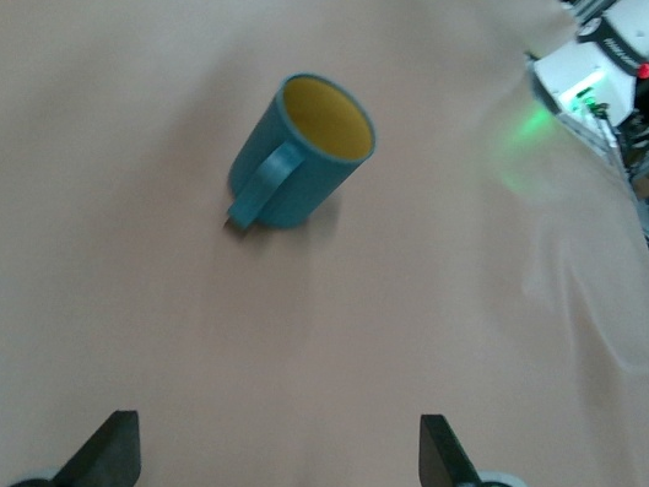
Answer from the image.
pixel <643, 57> depth from viewpoint: 83 cm
cup position in the image: <301, 152>
